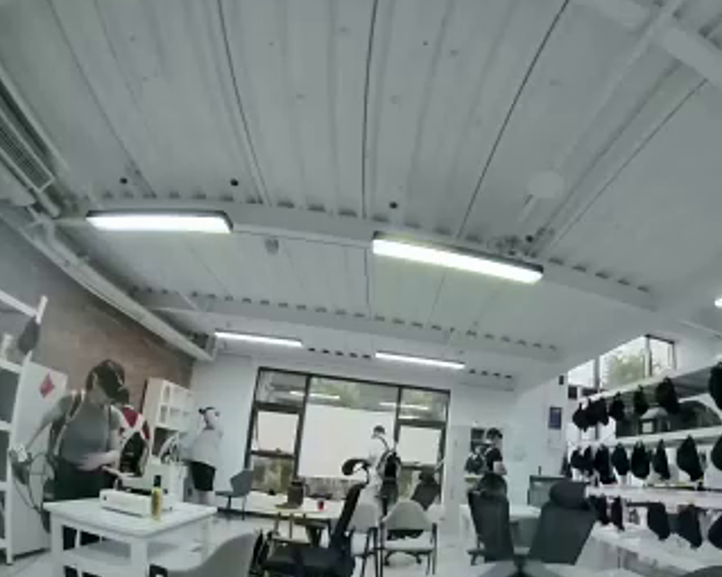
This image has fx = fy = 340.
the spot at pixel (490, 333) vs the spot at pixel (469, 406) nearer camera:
spot at pixel (490, 333)
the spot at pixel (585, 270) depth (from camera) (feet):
8.2
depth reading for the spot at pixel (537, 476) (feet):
14.0
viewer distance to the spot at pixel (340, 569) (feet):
5.8
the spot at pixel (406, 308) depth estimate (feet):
13.1
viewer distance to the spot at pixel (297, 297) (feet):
14.0
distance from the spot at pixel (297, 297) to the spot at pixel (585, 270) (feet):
10.2
